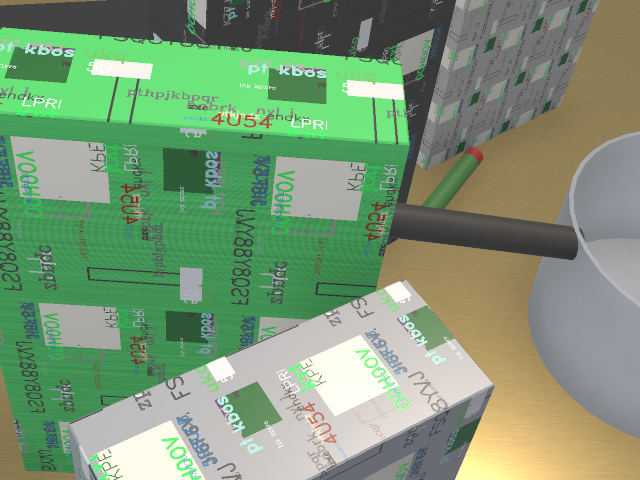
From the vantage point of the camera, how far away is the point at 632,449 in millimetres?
652

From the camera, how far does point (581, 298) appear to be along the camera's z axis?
0.63 m

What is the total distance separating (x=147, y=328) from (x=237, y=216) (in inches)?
3.76

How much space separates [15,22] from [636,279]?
0.58 m

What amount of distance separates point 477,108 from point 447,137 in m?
0.03

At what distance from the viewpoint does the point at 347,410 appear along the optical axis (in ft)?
1.28

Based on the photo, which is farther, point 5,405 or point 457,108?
point 457,108

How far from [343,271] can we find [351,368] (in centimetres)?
6.6

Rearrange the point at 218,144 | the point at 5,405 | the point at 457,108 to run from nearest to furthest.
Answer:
the point at 218,144 < the point at 5,405 < the point at 457,108

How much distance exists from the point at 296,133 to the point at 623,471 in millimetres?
378

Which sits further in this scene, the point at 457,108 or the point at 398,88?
the point at 457,108

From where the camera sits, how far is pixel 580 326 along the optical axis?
63.7cm

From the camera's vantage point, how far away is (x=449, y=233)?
59.5cm

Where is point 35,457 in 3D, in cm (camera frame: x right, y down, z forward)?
(-17.1, 13.1, 58.2)

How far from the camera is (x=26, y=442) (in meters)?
0.57

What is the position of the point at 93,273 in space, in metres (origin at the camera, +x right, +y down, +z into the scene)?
(-0.107, 0.016, 0.457)

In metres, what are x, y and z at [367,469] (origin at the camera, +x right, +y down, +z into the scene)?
(0.019, 0.093, 0.393)

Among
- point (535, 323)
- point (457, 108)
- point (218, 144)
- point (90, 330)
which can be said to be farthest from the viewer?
point (457, 108)

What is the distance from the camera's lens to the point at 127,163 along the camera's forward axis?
405 millimetres

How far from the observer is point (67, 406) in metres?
0.54

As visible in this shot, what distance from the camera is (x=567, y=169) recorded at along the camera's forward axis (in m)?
0.84

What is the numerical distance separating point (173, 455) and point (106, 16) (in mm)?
624
